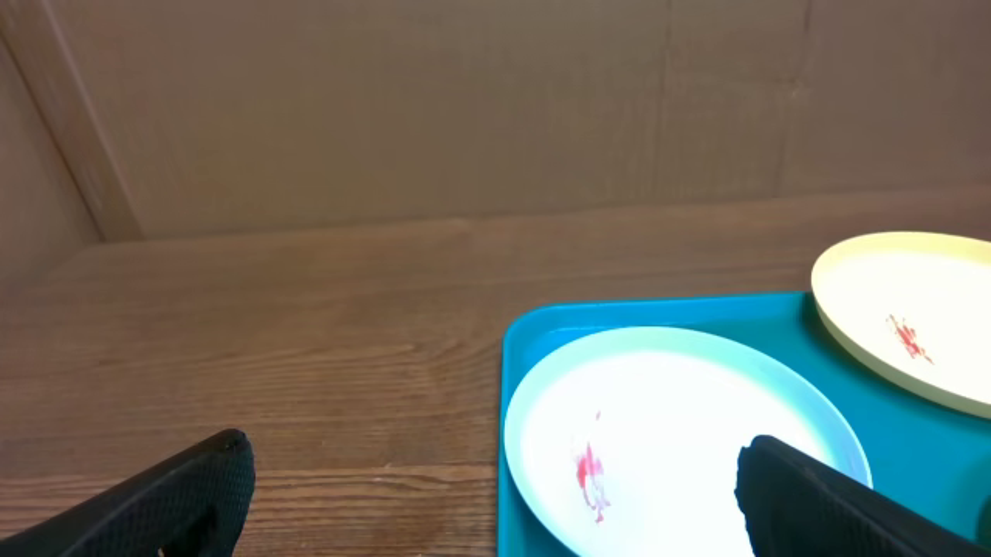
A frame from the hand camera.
Taken left-right from the claw, the tray located at [926, 441] is located 24.3 cm right.
In the gripper's forward direction, the gap from the tips to the tray located at [926, 441] measures 14.2 cm.
In the pointing direction, the distance still to close between the jaws and the small plate located at [641, 404] is 18.1 cm.
